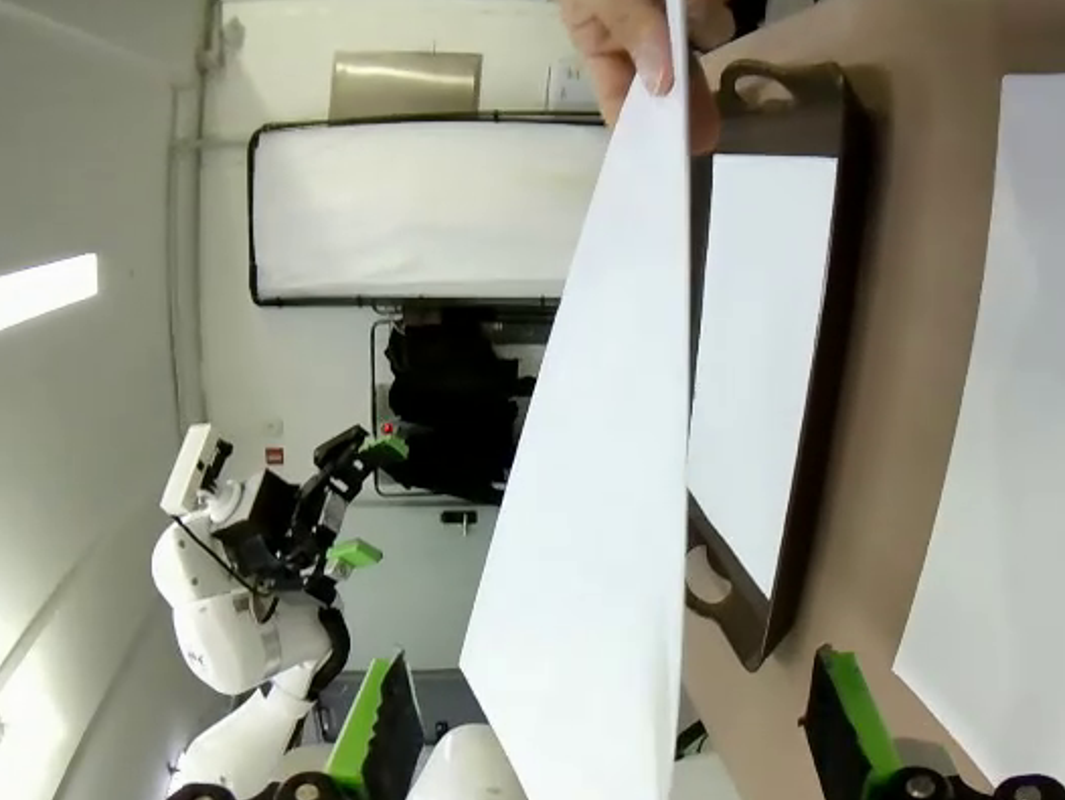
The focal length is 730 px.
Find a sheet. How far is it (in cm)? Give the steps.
Position in the image: (762, 288)
Edges: (740, 561), (776, 156)
Apparent size = sqrt((776 - 740)**2 + (561 - 156)**2) = 407 px
Physical size ~ 30.4 cm
Distance from the camera = focal length * physical size / apparent size = 730 * 30.4 / 407 = 54.5 cm
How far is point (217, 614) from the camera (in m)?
0.576
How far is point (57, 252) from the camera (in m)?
2.233
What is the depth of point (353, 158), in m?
3.579
